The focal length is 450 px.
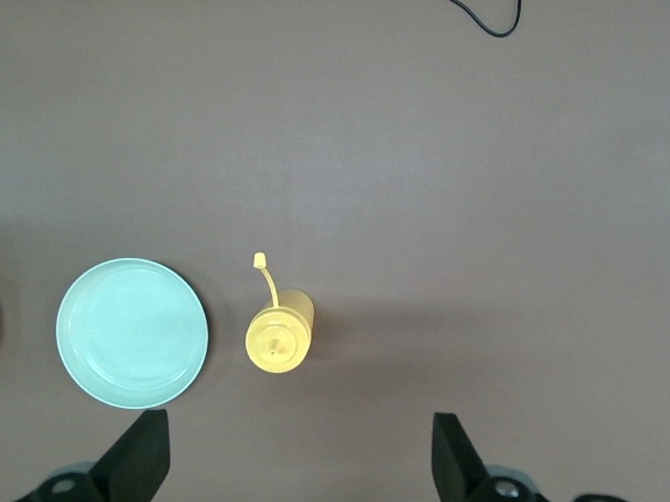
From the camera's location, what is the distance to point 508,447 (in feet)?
1.96

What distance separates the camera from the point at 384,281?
59.2cm

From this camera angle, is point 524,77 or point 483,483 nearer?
point 483,483

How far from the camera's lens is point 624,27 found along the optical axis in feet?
1.88

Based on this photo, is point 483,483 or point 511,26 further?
point 511,26

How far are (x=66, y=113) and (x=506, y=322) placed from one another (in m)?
0.64

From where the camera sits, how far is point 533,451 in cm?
59.8

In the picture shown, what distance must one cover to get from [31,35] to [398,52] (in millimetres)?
476

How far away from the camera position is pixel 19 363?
1.986ft

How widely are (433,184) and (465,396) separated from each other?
28.6 centimetres

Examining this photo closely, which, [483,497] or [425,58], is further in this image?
[425,58]

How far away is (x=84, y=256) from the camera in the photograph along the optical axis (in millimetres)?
597

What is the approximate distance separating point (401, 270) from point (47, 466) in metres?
0.56

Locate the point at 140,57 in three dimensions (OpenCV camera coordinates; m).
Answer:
(-0.253, -0.251, 0.585)

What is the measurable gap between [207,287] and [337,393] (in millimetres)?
224

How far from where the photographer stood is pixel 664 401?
1.944 ft

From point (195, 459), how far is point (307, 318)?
0.887ft

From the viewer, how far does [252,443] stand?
60.5cm

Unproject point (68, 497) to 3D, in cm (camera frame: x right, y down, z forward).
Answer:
(-6.1, 5.6, 10.0)

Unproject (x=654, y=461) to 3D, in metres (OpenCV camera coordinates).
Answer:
(0.430, 0.285, 0.596)

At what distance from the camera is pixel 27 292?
600 mm
